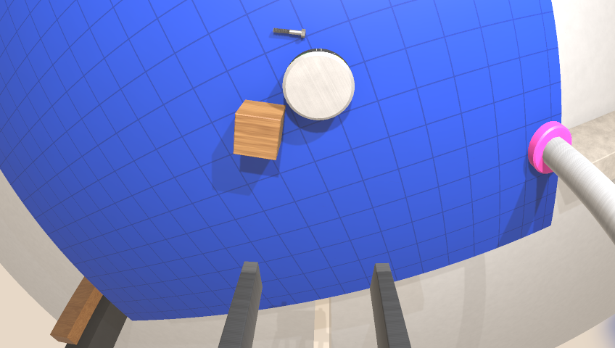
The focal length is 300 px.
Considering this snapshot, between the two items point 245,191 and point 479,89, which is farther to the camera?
point 245,191

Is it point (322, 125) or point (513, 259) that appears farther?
point (513, 259)

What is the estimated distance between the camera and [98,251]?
58.2 centimetres

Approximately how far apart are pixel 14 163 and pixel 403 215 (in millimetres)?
838

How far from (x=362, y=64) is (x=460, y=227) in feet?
1.105

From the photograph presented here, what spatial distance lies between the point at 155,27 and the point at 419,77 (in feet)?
1.164

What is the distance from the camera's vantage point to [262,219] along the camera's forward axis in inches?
19.42

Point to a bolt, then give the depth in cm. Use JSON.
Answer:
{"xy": [291, 32], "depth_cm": 33.2}

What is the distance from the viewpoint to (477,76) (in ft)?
1.150

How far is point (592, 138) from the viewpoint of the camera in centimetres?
103.6

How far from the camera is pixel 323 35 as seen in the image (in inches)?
13.36

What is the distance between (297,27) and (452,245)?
45.8 cm

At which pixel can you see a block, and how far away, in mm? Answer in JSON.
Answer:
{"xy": [258, 129], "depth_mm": 350}

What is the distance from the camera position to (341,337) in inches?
87.01

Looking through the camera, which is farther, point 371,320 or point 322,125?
point 371,320

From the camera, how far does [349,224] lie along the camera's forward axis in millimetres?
491

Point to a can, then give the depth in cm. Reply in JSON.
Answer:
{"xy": [318, 84], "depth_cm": 33.8}

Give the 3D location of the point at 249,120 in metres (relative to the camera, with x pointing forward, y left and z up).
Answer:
(0.344, 0.067, 0.062)

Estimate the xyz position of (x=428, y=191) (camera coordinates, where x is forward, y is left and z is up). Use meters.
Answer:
(0.450, -0.192, -0.027)

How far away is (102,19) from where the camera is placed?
0.322 meters
